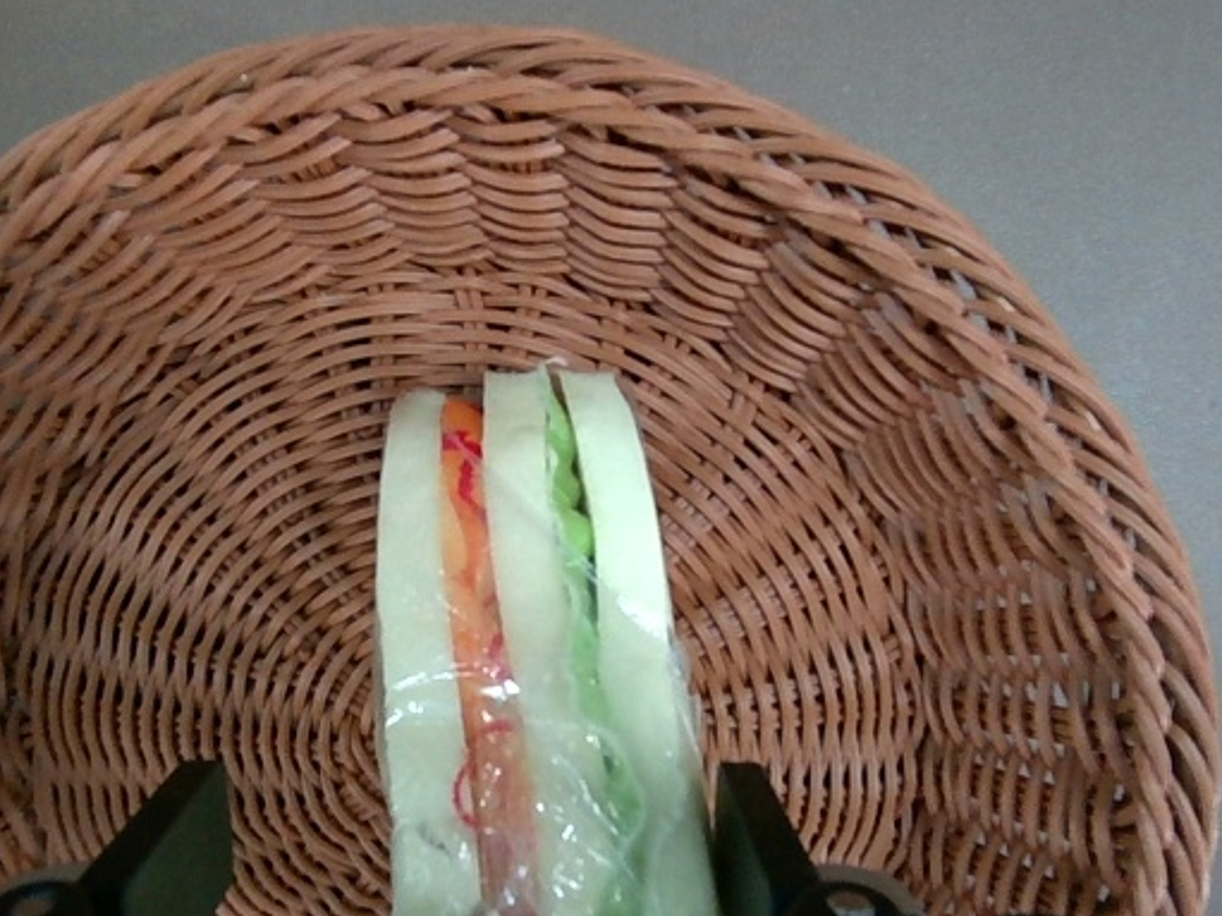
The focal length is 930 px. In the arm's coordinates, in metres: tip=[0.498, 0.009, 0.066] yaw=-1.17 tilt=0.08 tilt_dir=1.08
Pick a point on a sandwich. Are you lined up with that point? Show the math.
Sandwich: at (529, 623)
Where the gripper would land: (478, 787)
Offset right in the picture ≈ 0.009 m
Offset up in the picture ≈ 0.030 m
Picture right, in the arm's axes = (cos(yaw), sin(yaw)) = (cos(-1.17), sin(-1.17)) = (0.390, -0.921)
Picture up, in the arm's axes = (-sin(yaw), cos(yaw)) = (0.921, 0.390)
Move = offset right × picture right + offset up × picture up = 0.009 × (0.390, -0.921) + 0.030 × (0.921, 0.390) = (0.031, 0.003) m
New position = tip + move = (0.498, 0.009) + (0.031, 0.003) = (0.529, 0.012) m
Distance to move = √(0.031² + 0.003²) = 0.031 m
Lined up (within 0.02 m)? 0.031 ≥ 0.02, so no
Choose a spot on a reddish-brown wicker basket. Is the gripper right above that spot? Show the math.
Reddish-brown wicker basket: at (135, 383)
Where the gripper would land: (478, 787)
Offset right in the picture ≈ -0.082 m
Offset up in the picture ≈ 0.073 m
Picture right, in the arm's axes = (cos(yaw), sin(yaw)) = (cos(-1.17), sin(-1.17)) = (0.390, -0.921)
Picture up, in the arm's axes = (-sin(yaw), cos(yaw)) = (0.921, 0.390)
Move = offset right × picture right + offset up × picture up = -0.082 × (0.390, -0.921) + 0.073 × (0.921, 0.390) = (0.035, 0.104) m
New position = tip + move = (0.498, 0.009) + (0.035, 0.104) = (0.533, 0.113) m
Distance to move = √(0.035² + 0.104²) = 0.110 m
Lined up (within 0.02 m)? 0.110 ≥ 0.02, so no
